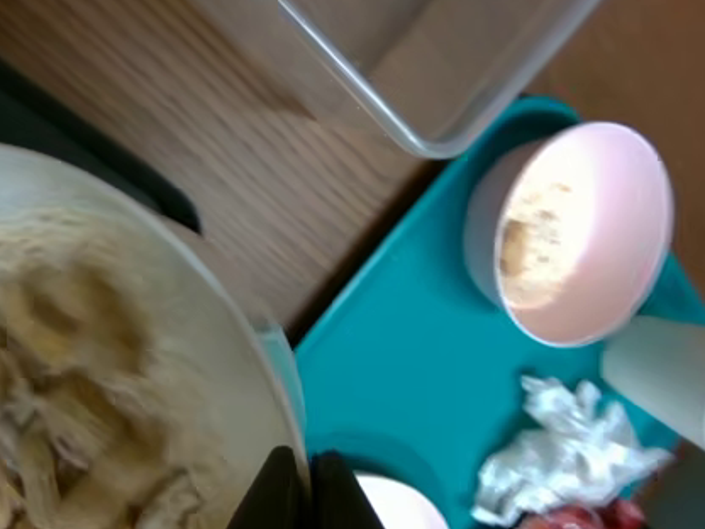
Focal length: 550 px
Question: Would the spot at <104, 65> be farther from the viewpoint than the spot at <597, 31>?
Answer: nope

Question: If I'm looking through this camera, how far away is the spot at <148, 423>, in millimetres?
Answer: roughly 123 mm

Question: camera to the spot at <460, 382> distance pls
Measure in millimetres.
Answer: roughly 346 mm

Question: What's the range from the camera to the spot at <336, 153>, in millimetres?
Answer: roughly 280 mm

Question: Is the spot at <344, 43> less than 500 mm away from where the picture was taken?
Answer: yep

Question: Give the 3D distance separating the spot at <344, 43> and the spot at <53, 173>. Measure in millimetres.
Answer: roughly 197 mm

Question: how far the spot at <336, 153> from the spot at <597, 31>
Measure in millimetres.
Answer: roughly 176 mm

